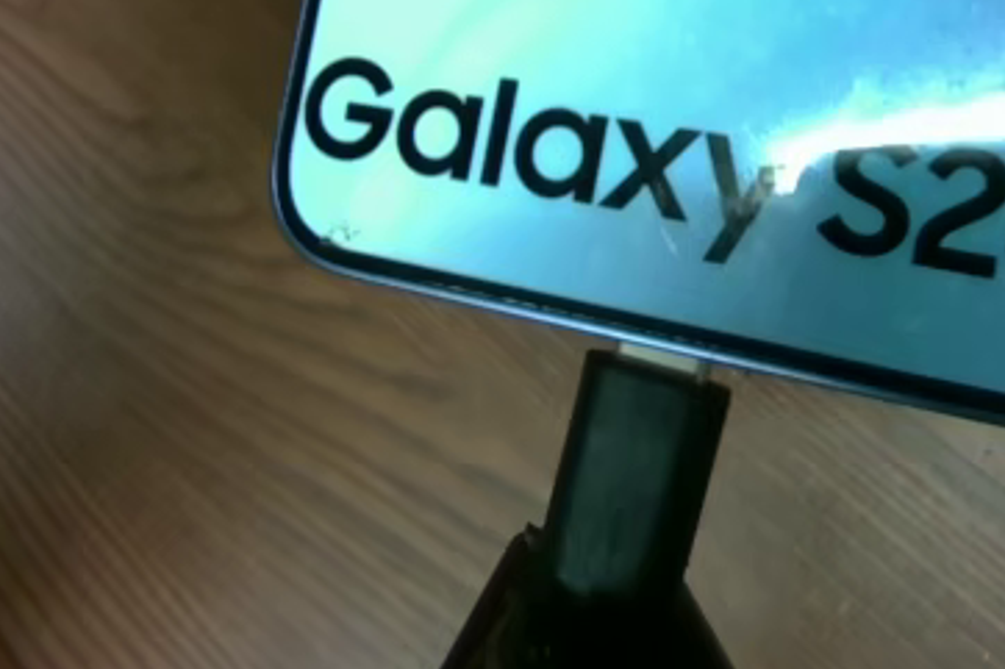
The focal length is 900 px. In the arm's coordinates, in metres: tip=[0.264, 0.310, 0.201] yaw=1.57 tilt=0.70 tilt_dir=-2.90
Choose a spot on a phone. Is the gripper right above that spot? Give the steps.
Phone: at (792, 48)
Where the gripper would land: (736, 509)
Error right in the picture ≈ 0.022 m
Error up in the picture ≈ 0.044 m
Picture right, in the arm's axes = (cos(yaw), sin(yaw)) = (cos(1.57), sin(1.57)) = (0.001, 1.000)
Picture up, in the arm's axes = (-sin(yaw), cos(yaw)) = (-1.000, 0.001)
Move = error right × picture right + error up × picture up = 0.022 × (0.001, 1.000) + 0.044 × (-1.000, 0.001) = (-0.044, 0.022) m
New position = tip + move = (0.264, 0.310) + (-0.044, 0.022) = (0.220, 0.332) m
Length of the move = √((-0.044)² + 0.022²) = 0.049 m
Lined up (within 0.02 m)? 0.049 ≥ 0.02, so no
